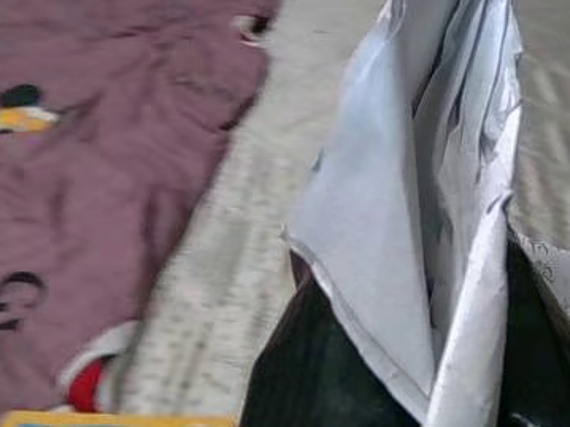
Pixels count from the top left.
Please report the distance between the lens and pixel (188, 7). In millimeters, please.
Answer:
1012
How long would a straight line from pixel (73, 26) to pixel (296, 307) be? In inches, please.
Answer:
39.8
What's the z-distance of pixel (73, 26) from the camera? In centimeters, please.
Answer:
98.4
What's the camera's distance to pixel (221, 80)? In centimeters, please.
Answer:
84.4
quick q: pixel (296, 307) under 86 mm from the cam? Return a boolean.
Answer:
true
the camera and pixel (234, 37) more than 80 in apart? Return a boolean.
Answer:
false
